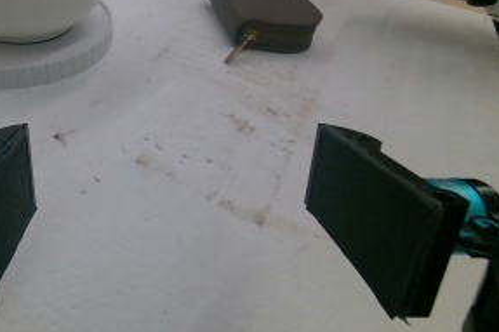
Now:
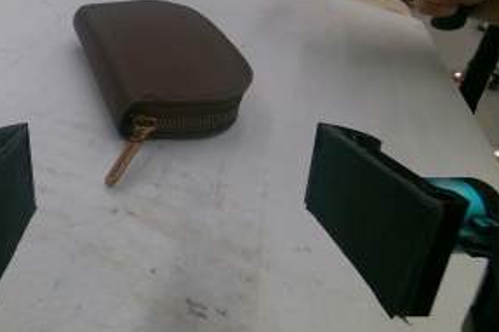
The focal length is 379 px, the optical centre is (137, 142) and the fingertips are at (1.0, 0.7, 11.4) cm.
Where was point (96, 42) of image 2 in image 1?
out of view
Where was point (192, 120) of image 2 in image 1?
[280, 37]
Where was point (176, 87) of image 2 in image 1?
[271, 16]
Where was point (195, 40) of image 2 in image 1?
out of view
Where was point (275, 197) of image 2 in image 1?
[330, 83]
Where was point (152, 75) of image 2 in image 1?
[257, 9]
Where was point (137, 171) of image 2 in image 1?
[243, 60]
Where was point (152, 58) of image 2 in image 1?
[257, 2]
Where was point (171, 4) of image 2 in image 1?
out of view
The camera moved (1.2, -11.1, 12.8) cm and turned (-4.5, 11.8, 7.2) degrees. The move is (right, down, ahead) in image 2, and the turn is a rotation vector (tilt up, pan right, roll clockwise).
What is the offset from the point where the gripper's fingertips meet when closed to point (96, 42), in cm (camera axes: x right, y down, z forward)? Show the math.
Same point in image 1: out of view, so can't triangulate
Depth ≈ 21.2 cm
Right of the camera = (x − centre x) × depth / focal length = (96 − 137) × 21.2 / 379 = -2.3 cm
Down from the camera = (y − centre y) × depth / focal length = (42 − 142) × 21.2 / 379 = -5.6 cm
Offset = (right, down, depth) − fingertips = (-2.3, -5.6, 21.2) − (1.0, 0.7, 11.4) = (-3.3, -6.3, 9.8) cm
Would closing now pinch that exact spot? no
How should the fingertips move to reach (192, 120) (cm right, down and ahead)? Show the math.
Same point in image 1: (280, 37)
Lens distortion: small
Corrected for the turn = (280, 37) rotated by (4.5, -11.8, -7.2) degrees = (183, -2)
Disparity in y = -2 − 120 = -122 px
Pixels from centre = -2 − 142 = -144 px
Depth = (focal length × move down − pixels from centre × move ahead) / disparity = (379 × (-11.1) − (-144) × 12.8) / (-122) = (-4206.9 − (-1843.2)) / (-122) = -2363.7 / (-122) = 19.4 cm
Right of the camera = (x − centre x) × depth / focal length = (192 − 137) × 19.4 / 379 = 2.8 cm
Down from the camera = (y − centre y) × depth / focal length = (120 − 142) × 19.4 / 379 = -1.1 cm
Offset = (right, down, depth) − fingertips = (2.8, -1.1, 19.4) − (1.0, 0.7, 11.4) = (1.8, -1.8, 8.0) cm
Would closing now pinch that exact spot? no
